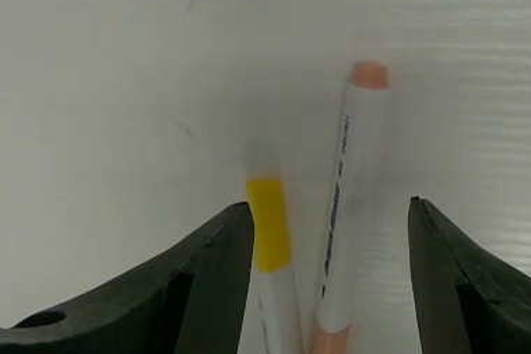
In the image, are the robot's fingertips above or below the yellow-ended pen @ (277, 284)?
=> In the image, the robot's fingertips are above the yellow-ended pen @ (277, 284).
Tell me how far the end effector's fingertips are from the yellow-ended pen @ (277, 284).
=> Close to 5.7 cm.
